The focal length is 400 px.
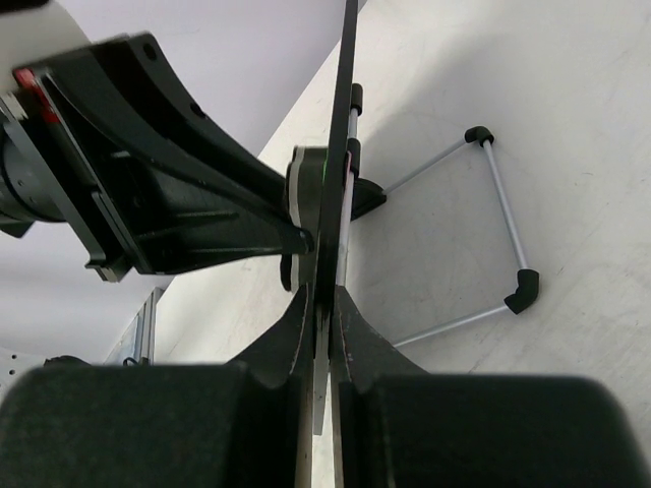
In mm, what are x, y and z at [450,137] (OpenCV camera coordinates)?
(105, -95, 336)

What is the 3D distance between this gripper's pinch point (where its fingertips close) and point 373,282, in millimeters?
179

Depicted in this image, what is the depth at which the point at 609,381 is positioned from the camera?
6.88 inches

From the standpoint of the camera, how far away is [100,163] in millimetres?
163

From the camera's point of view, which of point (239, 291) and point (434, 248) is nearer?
point (434, 248)

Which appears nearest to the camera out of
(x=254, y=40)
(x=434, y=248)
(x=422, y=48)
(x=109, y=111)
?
(x=109, y=111)

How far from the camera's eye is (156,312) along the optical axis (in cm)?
76.3

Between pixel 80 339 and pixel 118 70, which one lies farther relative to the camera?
pixel 80 339

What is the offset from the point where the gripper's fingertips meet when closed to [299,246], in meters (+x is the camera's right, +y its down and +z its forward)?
(-0.011, -0.019, 0.038)

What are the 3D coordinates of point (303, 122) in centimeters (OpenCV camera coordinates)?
(-3.7, -20.2, 63.0)

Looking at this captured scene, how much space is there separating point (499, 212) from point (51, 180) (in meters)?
0.250

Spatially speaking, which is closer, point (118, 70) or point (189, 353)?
point (118, 70)

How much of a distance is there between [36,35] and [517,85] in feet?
1.001

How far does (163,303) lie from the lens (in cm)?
75.1

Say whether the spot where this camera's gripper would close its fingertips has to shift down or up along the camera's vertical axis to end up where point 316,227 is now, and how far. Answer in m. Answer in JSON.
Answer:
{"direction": "up", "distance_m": 0.028}

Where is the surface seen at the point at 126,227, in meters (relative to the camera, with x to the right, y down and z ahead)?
(-0.089, -0.010, 0.176)

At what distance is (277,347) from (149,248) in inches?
4.90

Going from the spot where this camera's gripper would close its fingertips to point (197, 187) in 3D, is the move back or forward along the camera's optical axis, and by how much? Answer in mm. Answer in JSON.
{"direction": "forward", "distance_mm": 25}

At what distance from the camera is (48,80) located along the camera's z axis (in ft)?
0.473

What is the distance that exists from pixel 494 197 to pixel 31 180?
0.269 metres

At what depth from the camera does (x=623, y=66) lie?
0.245 metres

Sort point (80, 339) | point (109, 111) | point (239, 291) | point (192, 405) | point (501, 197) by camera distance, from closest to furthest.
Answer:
point (192, 405)
point (109, 111)
point (501, 197)
point (239, 291)
point (80, 339)

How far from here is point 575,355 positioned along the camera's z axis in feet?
0.622

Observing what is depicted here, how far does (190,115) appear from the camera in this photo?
18.6 cm

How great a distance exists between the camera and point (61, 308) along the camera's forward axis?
792 mm

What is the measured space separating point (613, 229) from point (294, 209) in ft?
0.541

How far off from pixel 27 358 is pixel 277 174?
1.528 feet
